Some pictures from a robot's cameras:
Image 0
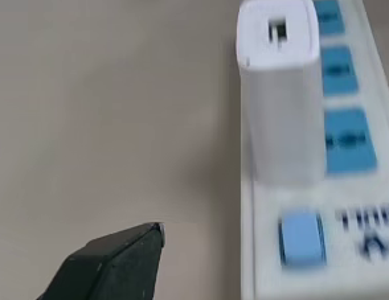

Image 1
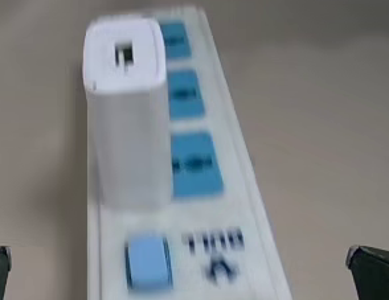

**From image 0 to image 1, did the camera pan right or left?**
right

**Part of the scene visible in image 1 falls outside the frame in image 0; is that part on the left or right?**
right

